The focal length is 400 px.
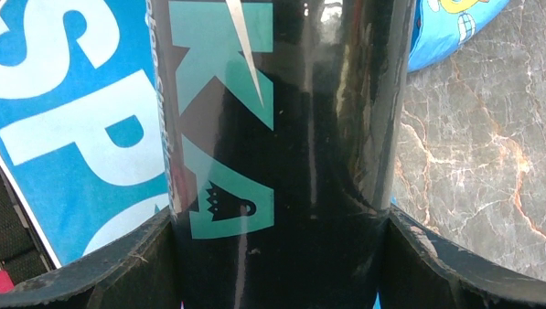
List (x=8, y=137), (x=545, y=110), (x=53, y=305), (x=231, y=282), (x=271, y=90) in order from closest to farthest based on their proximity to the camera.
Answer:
(x=53, y=305)
(x=271, y=90)
(x=231, y=282)
(x=8, y=137)
(x=545, y=110)

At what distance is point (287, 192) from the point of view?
3.48 inches

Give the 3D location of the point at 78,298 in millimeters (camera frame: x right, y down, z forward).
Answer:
(-32, 24, 65)

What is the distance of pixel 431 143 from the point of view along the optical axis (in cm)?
28.1

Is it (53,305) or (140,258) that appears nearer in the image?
(53,305)

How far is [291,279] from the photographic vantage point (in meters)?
0.098

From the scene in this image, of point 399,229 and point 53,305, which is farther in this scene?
point 399,229

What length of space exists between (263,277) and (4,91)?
0.254 meters

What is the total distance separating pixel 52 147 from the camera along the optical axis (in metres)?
0.262

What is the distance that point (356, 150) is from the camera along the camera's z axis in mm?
89

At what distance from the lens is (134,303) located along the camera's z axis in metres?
0.088

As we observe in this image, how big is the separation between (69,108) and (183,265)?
0.683 feet

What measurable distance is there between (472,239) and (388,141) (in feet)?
0.687

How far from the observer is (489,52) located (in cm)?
29.3

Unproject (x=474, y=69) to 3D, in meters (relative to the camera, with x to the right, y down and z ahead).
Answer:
(0.151, -0.064, 0.291)

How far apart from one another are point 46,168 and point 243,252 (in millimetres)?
212

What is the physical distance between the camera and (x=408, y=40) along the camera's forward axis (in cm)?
9.1

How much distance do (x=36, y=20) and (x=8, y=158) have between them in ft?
0.339

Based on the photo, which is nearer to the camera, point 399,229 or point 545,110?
point 399,229

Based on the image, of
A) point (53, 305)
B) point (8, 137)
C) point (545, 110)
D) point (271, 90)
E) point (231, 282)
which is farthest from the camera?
point (545, 110)

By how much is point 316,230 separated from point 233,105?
36 mm

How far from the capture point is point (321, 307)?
10.3 centimetres

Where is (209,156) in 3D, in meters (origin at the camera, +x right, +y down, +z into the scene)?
(-0.014, 0.001, 0.089)
